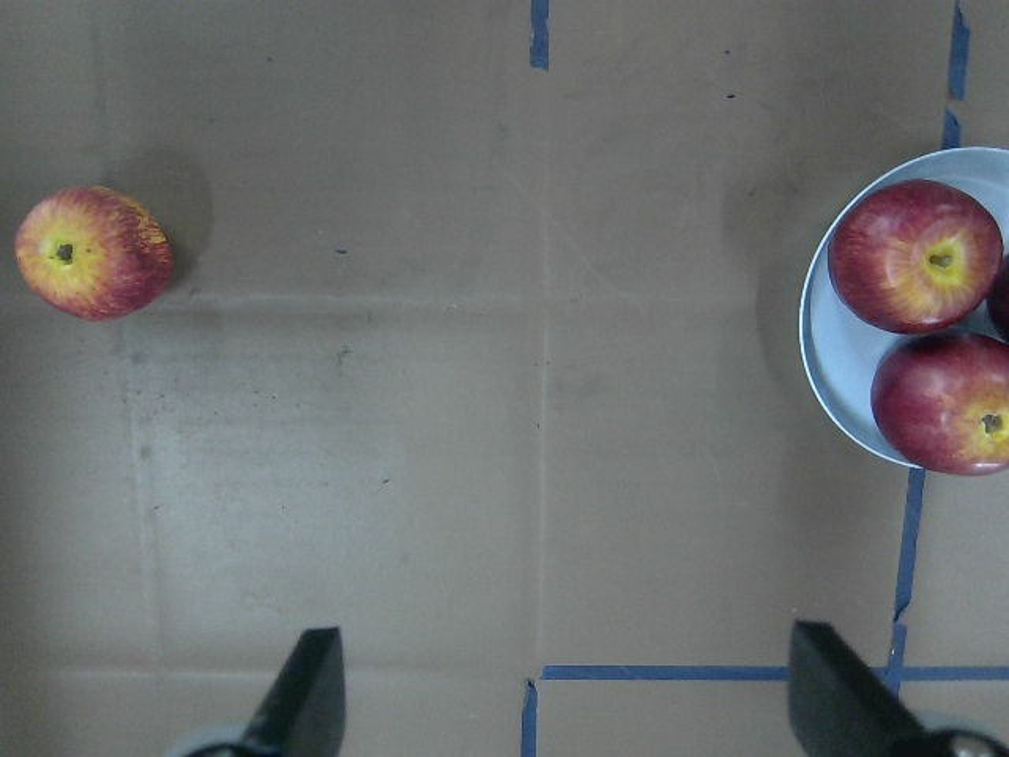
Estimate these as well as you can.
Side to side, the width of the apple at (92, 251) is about 69 mm.
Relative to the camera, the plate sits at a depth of 427 mm.
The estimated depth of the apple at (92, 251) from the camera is 365 mm.
